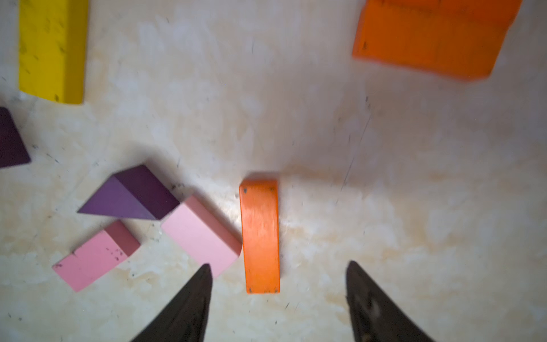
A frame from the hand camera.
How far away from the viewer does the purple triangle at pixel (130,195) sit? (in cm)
13.0 centimetres

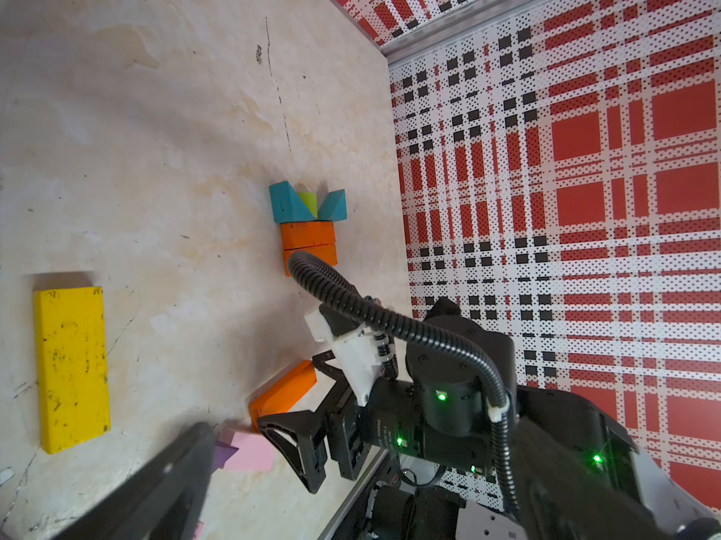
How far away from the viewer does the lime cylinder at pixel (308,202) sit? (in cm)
37.8 centimetres

